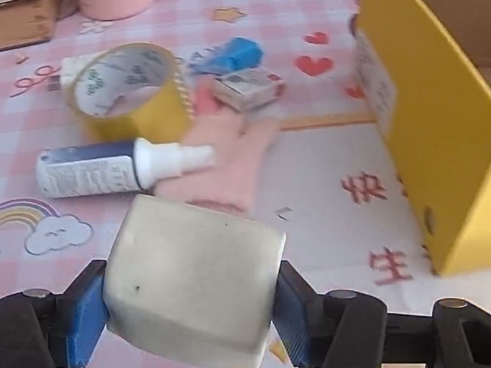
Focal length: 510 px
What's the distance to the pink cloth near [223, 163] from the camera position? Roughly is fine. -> 13 inches.
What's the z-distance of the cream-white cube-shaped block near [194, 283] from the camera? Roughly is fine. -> 5 inches.
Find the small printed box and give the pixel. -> [247, 89]
